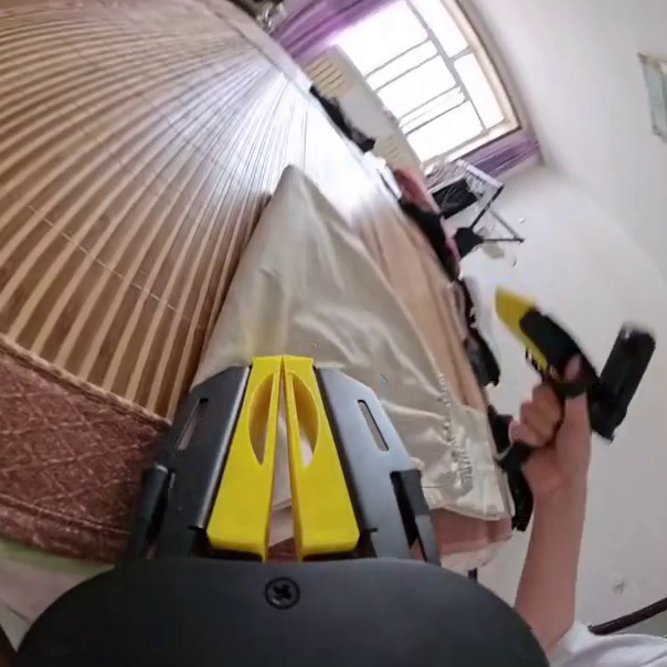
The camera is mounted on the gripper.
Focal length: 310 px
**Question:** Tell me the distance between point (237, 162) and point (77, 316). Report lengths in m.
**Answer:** 0.377 meters

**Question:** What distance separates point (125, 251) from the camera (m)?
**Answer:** 0.204 meters

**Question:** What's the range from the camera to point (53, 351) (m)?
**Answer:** 0.131 meters

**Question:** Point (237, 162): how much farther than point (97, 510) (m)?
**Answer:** 0.311 meters

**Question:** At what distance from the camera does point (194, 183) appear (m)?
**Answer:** 0.315 meters

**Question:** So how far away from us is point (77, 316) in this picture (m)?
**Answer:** 0.153 meters

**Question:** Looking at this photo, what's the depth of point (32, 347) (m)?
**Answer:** 0.120 meters

